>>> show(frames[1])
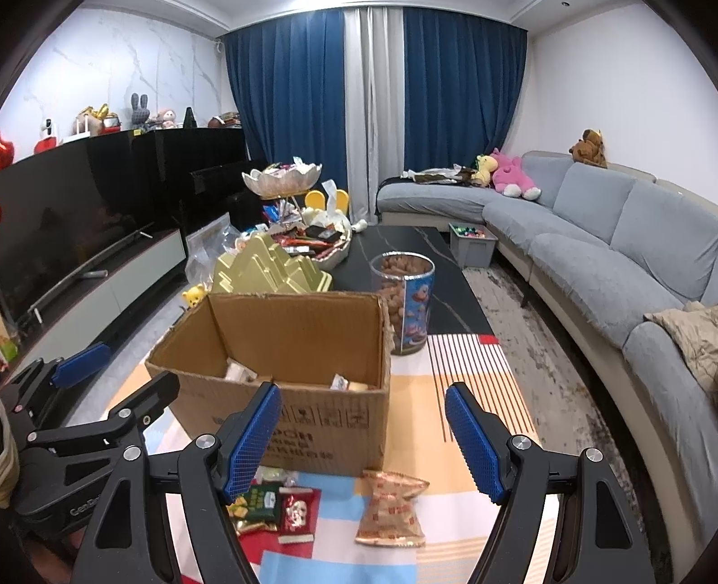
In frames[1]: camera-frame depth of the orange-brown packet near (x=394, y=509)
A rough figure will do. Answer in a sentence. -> The depth is 0.19 metres.
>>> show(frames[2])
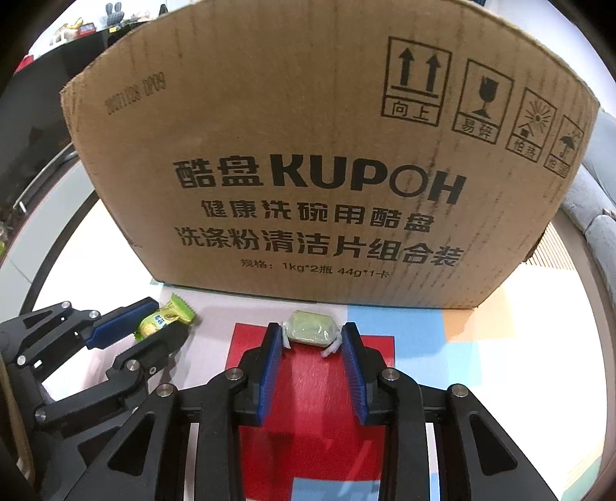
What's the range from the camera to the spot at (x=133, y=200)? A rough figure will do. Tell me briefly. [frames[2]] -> About 0.08 metres from the camera.
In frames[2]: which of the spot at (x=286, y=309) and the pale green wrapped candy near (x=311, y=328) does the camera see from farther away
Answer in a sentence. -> That's the spot at (x=286, y=309).
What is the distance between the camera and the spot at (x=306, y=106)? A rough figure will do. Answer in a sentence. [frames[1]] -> That's 2.14 metres.
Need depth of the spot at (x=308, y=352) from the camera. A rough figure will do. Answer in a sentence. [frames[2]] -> It's about 0.12 metres away.
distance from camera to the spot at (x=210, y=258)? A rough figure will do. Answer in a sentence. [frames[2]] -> The spot at (x=210, y=258) sits about 0.11 metres away.
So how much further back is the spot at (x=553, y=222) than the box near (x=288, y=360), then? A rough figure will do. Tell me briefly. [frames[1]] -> Something like 0.87 metres.
